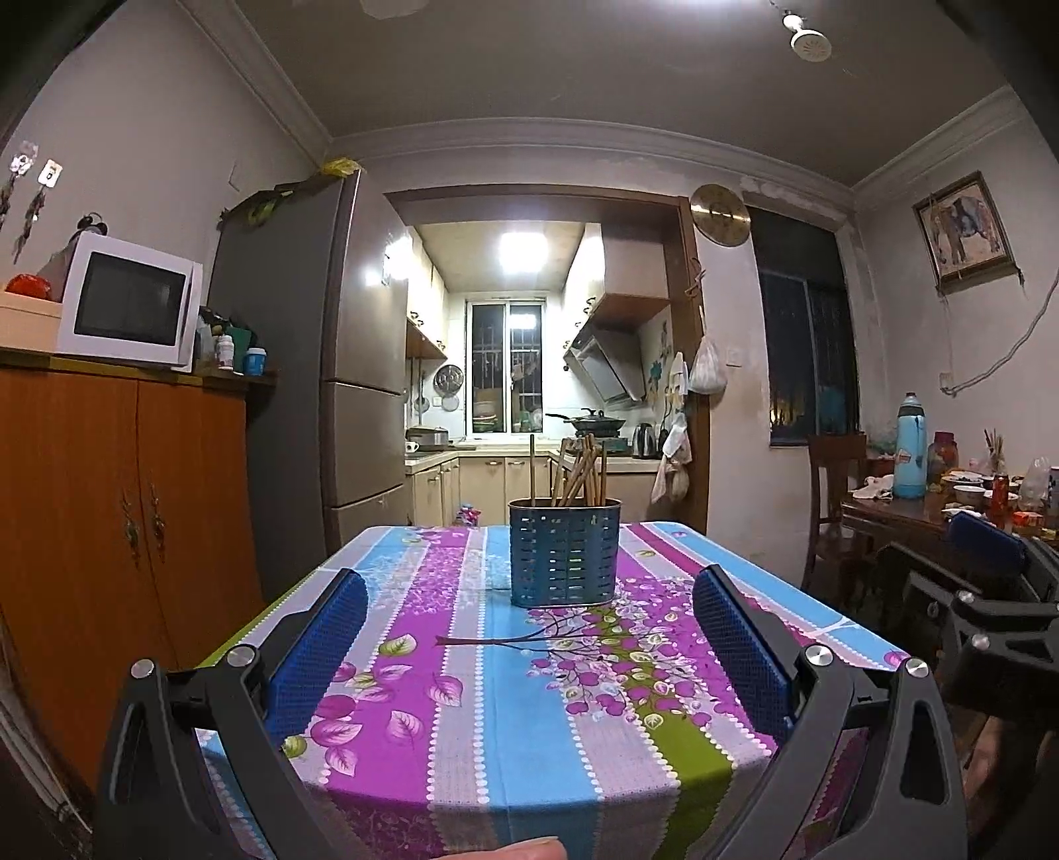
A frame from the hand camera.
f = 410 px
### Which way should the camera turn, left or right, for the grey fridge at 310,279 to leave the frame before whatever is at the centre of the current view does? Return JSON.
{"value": "right"}

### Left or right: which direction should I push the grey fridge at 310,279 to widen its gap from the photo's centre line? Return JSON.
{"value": "left"}

